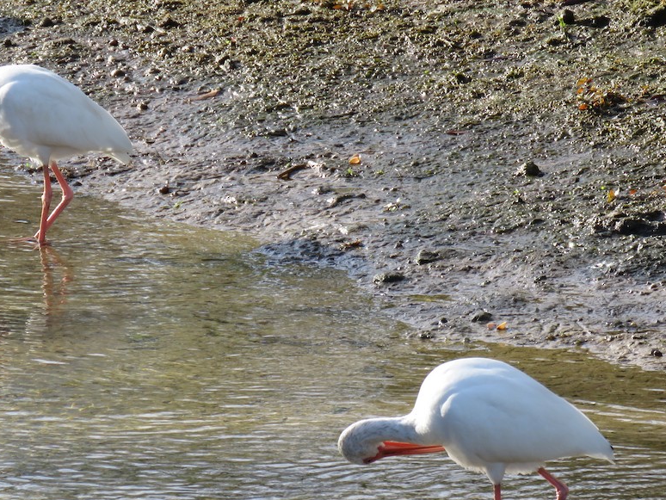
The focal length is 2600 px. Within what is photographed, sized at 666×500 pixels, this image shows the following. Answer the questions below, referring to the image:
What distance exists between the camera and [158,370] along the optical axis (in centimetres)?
1129

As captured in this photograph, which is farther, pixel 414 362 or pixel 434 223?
pixel 434 223

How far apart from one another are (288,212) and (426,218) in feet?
3.70

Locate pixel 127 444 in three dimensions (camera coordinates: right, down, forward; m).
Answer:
(-0.78, 0.73, 9.81)

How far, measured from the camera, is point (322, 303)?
13030mm

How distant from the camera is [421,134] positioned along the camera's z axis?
16115 millimetres

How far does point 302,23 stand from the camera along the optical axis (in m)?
19.3

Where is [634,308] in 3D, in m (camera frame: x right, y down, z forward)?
(1.41, 0.27, 12.17)

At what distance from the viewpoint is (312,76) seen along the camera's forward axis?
58.7 feet

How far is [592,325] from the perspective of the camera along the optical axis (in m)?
12.0

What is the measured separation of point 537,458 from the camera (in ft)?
28.5

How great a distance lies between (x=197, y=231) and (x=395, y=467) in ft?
18.9

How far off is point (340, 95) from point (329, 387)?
654 cm

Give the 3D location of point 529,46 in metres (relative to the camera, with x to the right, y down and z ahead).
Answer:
(1.31, -1.35, 17.25)

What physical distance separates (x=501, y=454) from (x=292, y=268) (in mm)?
5449

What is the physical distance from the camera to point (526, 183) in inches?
576

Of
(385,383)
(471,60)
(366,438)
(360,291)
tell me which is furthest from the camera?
(471,60)

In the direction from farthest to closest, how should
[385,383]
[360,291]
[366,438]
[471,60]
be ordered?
[471,60] > [360,291] > [385,383] > [366,438]

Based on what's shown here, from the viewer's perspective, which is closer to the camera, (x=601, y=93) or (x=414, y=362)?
(x=414, y=362)

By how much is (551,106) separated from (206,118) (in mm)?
2781

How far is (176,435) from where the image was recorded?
393 inches

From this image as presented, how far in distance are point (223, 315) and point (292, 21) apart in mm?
7102
